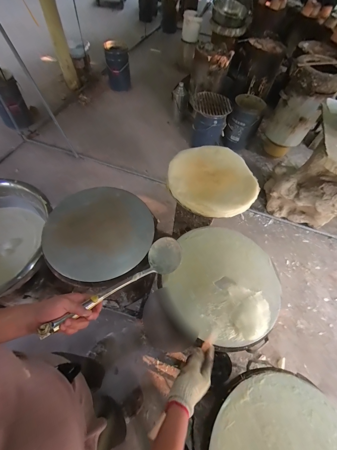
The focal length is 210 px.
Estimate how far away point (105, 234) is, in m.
0.779
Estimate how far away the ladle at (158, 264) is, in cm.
48.5
